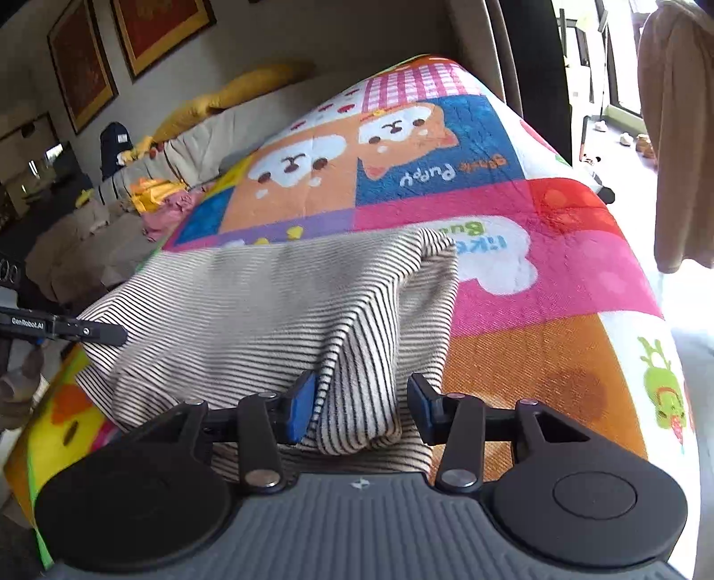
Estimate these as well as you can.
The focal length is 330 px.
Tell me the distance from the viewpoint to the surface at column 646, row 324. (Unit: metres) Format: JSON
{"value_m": 0.158}
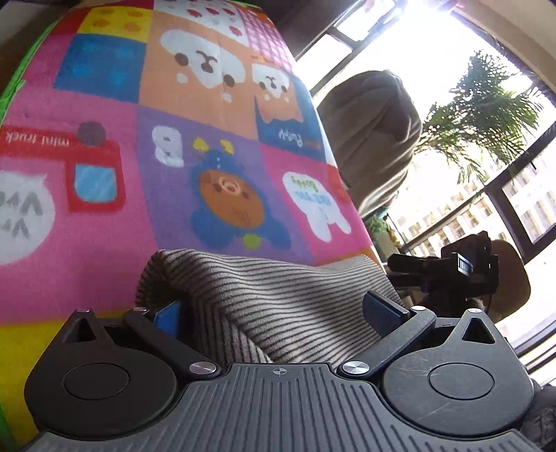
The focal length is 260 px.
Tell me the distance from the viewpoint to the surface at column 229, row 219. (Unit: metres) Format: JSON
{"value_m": 0.259}
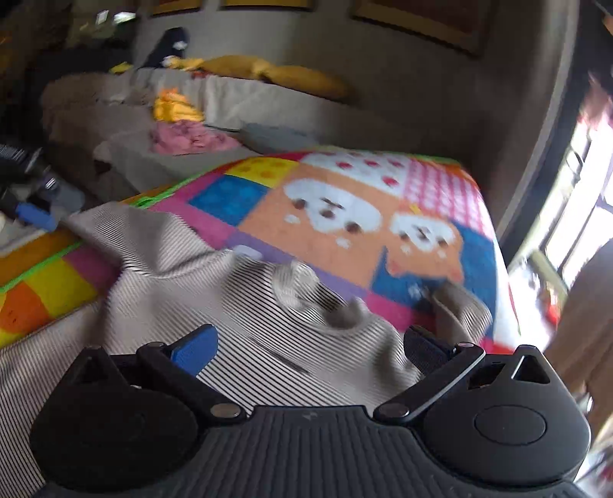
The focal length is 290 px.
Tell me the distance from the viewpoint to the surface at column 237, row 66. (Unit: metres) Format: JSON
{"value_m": 1.244}
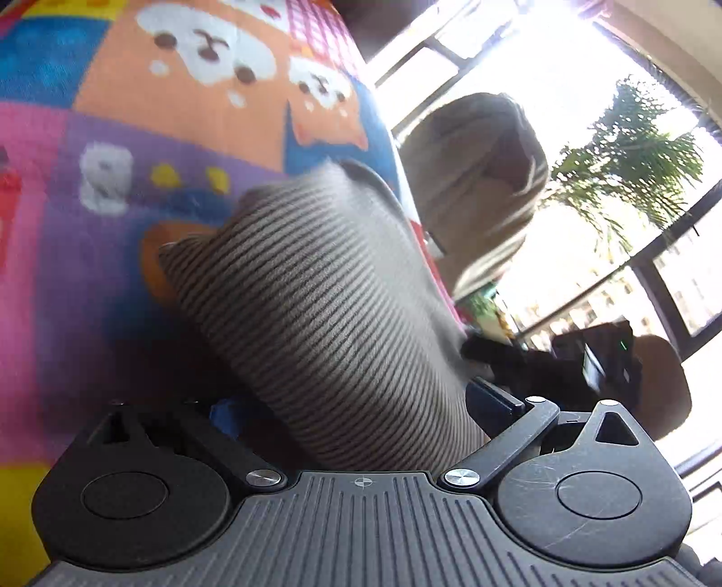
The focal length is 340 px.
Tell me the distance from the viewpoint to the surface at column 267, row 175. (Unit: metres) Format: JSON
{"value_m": 0.271}
